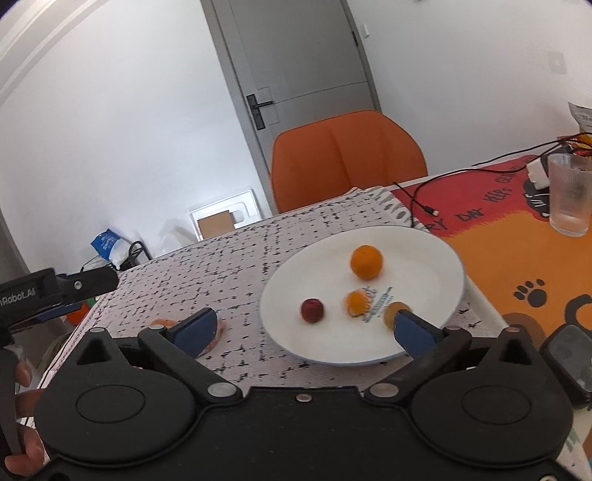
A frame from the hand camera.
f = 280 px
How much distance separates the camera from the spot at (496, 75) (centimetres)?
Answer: 55.7cm
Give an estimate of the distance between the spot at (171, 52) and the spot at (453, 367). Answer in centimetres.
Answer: 197.7cm
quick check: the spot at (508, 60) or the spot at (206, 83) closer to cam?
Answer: The spot at (508, 60)
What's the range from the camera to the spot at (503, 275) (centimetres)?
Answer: 25.1cm
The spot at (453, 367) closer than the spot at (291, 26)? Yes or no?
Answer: Yes
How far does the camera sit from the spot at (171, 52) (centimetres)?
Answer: 129.5cm
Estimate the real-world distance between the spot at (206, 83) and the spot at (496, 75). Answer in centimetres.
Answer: 154.7cm
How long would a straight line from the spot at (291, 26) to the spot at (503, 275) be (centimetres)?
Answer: 176.3cm
